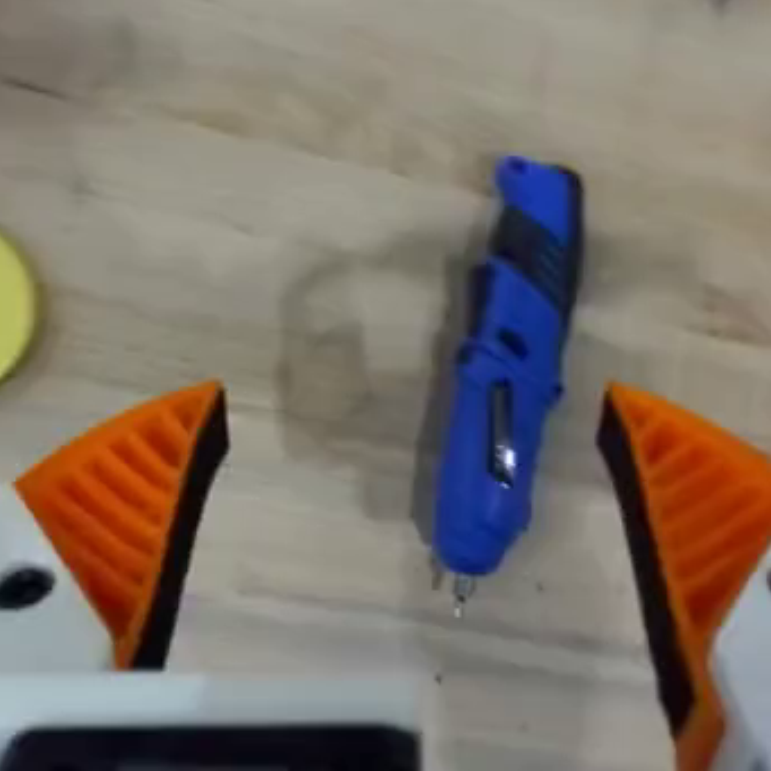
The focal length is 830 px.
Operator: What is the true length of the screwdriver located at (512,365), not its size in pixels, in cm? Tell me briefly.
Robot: I'd put the screwdriver located at (512,365) at 22.3 centimeters.
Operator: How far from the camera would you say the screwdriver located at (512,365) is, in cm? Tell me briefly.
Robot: I'd say 38.8 centimeters.
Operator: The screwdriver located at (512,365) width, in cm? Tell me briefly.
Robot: My estimate is 4.9 centimeters.
